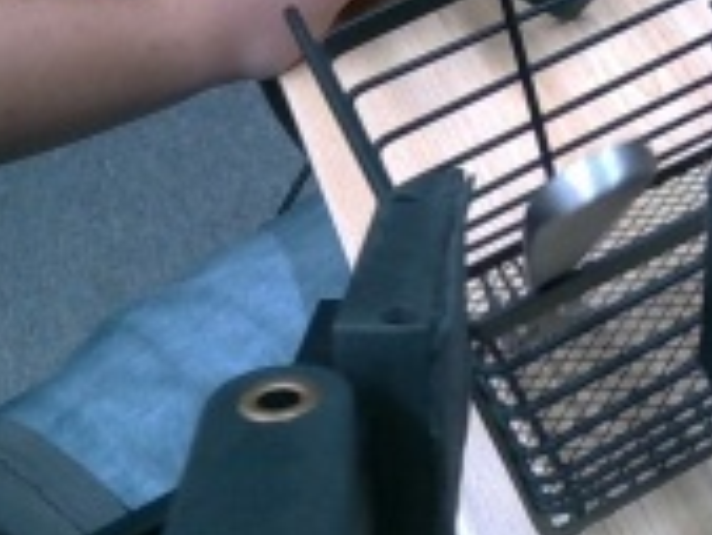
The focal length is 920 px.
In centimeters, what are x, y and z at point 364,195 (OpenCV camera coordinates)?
(0.4, -2.6, 33.6)

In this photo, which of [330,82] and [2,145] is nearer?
[330,82]

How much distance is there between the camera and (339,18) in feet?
1.27

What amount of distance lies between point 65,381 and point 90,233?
983mm

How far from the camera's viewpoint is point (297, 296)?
392mm

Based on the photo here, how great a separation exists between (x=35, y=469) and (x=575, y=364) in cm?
22.5

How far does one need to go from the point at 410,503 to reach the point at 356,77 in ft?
1.01

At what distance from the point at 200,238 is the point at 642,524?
43.70 inches

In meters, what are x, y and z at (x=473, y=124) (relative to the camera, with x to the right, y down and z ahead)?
(0.045, -0.054, 0.339)

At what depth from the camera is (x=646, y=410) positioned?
0.25 metres

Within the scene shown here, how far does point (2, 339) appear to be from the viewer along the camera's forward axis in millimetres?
1317

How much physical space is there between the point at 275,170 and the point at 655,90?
1.04 meters

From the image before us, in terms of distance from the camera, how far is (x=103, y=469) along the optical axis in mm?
380

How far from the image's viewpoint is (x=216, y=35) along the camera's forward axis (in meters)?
0.37

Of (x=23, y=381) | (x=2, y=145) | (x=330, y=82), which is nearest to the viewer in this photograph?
(x=330, y=82)

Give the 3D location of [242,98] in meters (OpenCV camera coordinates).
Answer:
(-0.167, -0.259, 1.427)

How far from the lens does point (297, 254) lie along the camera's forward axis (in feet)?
1.33

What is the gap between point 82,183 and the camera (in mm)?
1432

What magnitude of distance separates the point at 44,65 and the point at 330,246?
0.13 meters

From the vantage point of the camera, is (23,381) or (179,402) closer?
(179,402)

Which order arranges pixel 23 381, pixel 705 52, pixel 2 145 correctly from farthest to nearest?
pixel 23 381 > pixel 2 145 > pixel 705 52

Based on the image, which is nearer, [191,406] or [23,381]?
[191,406]

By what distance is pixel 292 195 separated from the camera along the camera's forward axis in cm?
128.0
